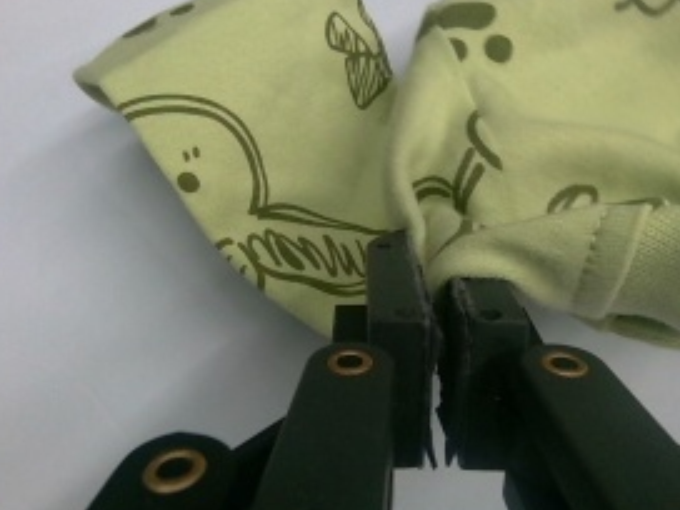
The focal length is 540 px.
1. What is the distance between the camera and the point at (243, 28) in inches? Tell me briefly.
Roughly 6.1 inches from the viewpoint.
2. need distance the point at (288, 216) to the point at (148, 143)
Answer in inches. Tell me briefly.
1.6 inches or so.
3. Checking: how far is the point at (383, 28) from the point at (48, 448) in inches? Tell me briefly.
It's about 7.8 inches.
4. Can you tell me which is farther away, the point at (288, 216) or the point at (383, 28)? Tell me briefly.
My answer is the point at (383, 28).
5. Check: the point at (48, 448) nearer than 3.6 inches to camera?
No.
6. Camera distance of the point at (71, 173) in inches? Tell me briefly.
7.4 inches.
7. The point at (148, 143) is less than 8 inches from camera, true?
Yes.
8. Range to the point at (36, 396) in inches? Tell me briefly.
It's roughly 5.9 inches from the lens.
